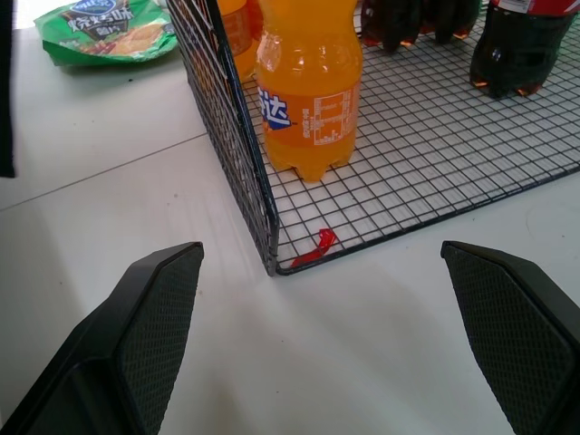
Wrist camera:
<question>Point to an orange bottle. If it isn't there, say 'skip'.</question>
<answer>[307, 90]</answer>
